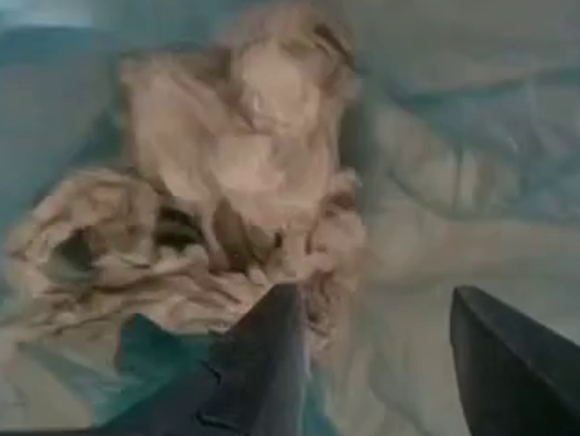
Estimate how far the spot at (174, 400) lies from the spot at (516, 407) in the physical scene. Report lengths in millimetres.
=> 43
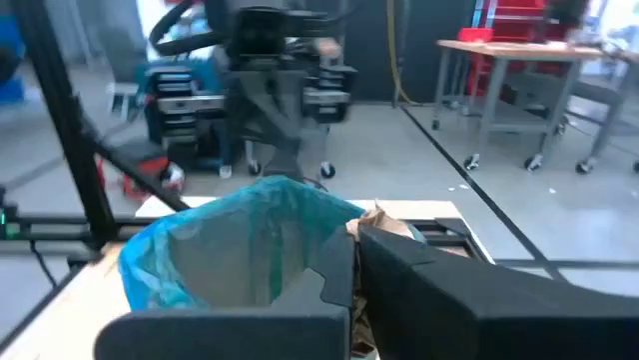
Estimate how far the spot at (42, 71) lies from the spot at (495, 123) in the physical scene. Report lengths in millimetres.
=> 3236
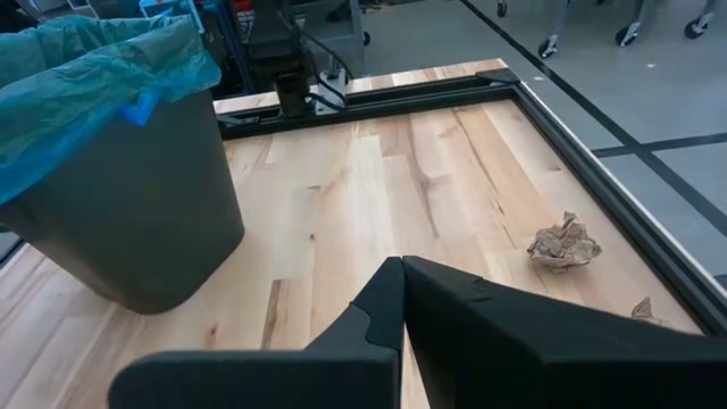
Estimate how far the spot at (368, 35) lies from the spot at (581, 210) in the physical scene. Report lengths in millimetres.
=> 3659
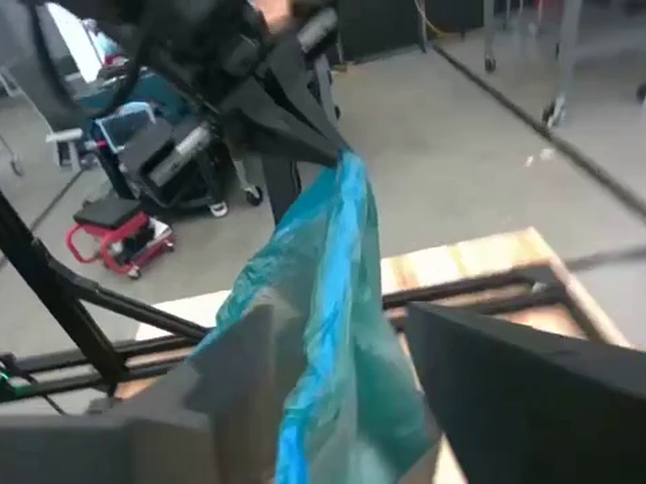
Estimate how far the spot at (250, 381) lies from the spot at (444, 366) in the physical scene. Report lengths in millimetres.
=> 37
